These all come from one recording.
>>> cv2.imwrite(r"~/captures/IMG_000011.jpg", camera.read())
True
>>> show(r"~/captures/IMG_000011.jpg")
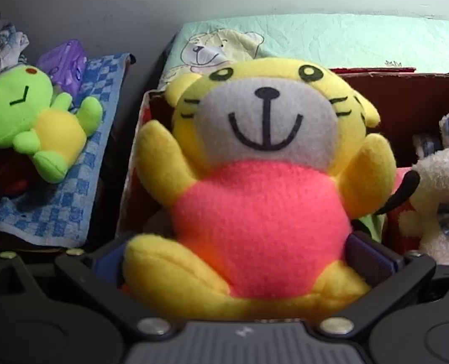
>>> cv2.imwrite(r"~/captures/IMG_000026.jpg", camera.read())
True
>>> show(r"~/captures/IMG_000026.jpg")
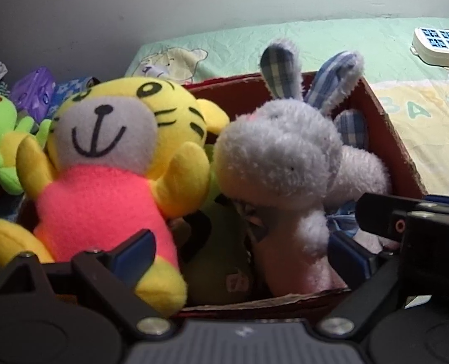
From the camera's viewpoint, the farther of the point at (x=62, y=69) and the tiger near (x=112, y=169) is the point at (x=62, y=69).
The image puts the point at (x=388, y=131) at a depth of 20.1 centimetres.
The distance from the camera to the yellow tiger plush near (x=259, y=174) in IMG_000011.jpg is 14.7 centimetres.
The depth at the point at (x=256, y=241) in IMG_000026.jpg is 19.1 centimetres.
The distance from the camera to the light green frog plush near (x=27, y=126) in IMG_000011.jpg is 34.6 centimetres.
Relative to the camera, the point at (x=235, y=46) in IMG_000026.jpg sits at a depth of 56.0 centimetres.
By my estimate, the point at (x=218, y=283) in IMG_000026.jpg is 20.0 centimetres from the camera.
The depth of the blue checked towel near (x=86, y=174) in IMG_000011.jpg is 40.1 centimetres.
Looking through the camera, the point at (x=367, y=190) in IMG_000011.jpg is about 14.6 centimetres away.
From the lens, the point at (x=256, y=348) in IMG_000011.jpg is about 5.6 centimetres away.
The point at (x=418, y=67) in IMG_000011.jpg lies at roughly 42.7 centimetres from the camera.
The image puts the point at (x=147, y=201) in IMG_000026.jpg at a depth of 17.9 centimetres.
